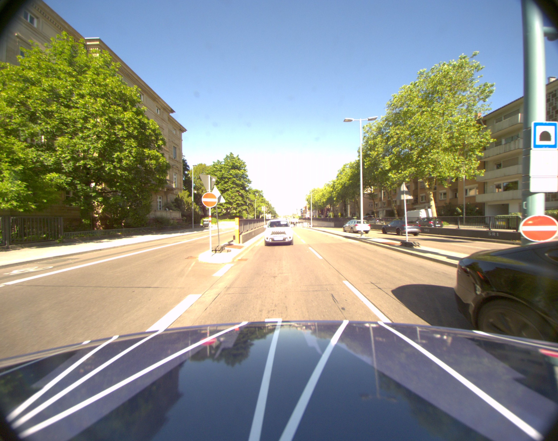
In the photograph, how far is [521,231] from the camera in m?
4.42

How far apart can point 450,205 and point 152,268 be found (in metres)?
38.9

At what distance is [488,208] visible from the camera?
26.2 meters

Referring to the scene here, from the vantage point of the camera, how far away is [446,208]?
99.4 ft

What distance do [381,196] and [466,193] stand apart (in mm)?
25887

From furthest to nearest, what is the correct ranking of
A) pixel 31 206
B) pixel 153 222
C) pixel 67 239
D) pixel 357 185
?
pixel 357 185, pixel 153 222, pixel 67 239, pixel 31 206

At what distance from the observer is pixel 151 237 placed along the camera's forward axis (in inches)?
611

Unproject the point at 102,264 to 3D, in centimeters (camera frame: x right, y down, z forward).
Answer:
(-677, 158, 745)

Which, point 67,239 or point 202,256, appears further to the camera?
point 67,239

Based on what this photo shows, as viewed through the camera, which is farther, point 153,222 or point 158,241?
point 153,222

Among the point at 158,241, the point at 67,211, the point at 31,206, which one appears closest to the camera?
the point at 31,206

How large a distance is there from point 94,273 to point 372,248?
11.2 metres

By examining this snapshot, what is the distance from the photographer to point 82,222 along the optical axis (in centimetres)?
1321

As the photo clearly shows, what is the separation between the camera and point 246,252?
1067cm

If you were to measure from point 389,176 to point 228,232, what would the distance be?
23.3 m

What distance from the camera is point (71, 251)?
9347mm

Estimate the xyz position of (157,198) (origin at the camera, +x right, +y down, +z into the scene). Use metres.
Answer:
(-15.21, -2.98, 24.33)

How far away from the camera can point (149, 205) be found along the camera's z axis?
17.7 meters

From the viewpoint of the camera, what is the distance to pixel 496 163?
2519cm

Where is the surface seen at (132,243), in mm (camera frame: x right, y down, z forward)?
(-9307, 1311, 12326)

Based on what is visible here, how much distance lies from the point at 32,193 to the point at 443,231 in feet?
91.1

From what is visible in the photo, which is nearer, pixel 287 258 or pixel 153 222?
pixel 287 258

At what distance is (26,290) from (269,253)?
770 centimetres
